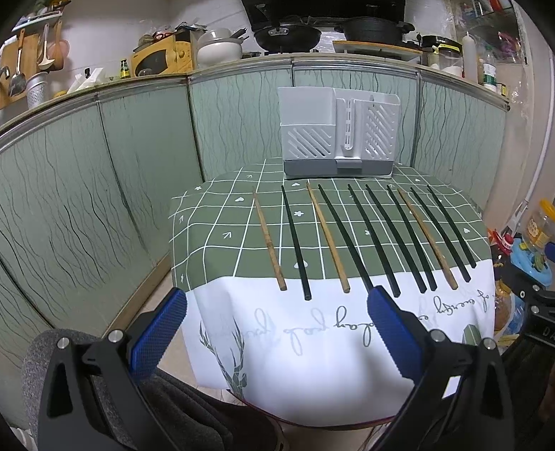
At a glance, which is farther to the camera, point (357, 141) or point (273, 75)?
point (273, 75)

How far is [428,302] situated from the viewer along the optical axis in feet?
0.588

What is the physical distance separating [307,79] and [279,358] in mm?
789

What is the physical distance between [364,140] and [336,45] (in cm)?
67.9

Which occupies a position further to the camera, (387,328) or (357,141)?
(357,141)

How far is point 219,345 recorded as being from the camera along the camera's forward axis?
223mm

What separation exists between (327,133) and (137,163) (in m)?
0.608

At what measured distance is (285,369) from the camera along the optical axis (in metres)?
0.151

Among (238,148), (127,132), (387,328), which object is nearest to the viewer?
(387,328)

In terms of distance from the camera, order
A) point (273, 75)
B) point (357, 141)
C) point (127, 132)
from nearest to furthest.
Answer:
point (357, 141) → point (127, 132) → point (273, 75)

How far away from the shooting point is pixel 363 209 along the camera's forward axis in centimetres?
32.2

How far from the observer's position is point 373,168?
41.2cm

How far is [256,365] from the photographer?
166 millimetres

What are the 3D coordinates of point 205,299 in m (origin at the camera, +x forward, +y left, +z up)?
(0.244, 0.087, -0.089)

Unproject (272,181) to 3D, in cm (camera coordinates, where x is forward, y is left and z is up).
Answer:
(42.9, 0.9, 8.7)

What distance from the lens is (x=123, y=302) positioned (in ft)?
1.914

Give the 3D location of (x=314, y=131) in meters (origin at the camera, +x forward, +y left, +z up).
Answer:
(0.377, -0.068, 0.175)

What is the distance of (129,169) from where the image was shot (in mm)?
575

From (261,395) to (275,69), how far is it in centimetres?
86.0

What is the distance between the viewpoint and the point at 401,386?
0.379ft

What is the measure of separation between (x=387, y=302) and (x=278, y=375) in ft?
0.393

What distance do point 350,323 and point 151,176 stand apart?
0.774 m

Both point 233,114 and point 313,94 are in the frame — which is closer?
point 313,94
